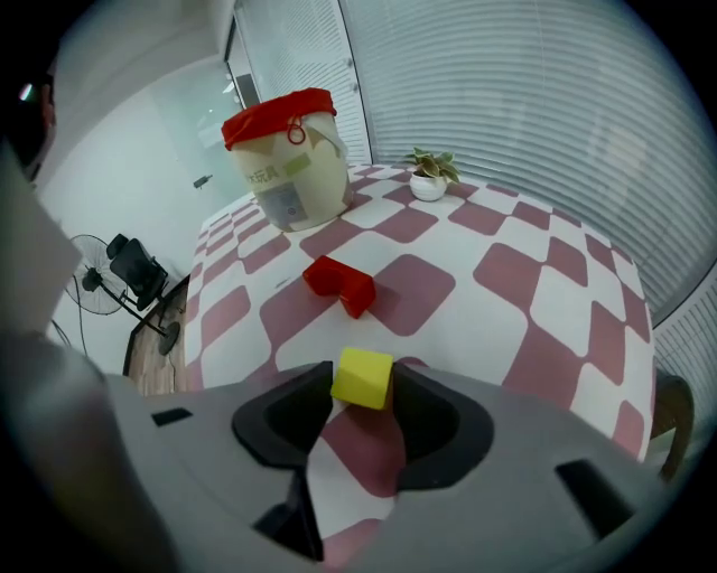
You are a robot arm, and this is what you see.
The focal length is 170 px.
- Work out how far the spot at pixel (210,315) is from the spot at pixel (412,254). In inches, please. No need to be exact. Use a full sentence.
- Measured point to point, the spot at pixel (210,315) and the spot at pixel (412,254) are 11 in apart.
- The spot at pixel (323,158) is how far from the camera? In inches, please. No need to be exact. Use a full sentence.
- The spot at pixel (323,158) lies at roughly 8 in from the camera.
- Find the small potted plant. Give the pixel, then the depth in inches. Not visible? Then just say "missing".
- (428,176), 9 in
- What's the z-distance of the red-rimmed container from the camera? In inches, please. No need to be exact. Use a full sentence. Not visible? Then just say "missing".
- In camera coordinates, the red-rimmed container has a depth of 7 in.
- What's the distance to the red block from the camera position? In inches, please. No need to be exact. Use a full sentence. Not visible? Then just say "missing".
- Looking through the camera, the red block is about 6 in away.
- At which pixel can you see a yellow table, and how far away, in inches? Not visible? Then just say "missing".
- missing
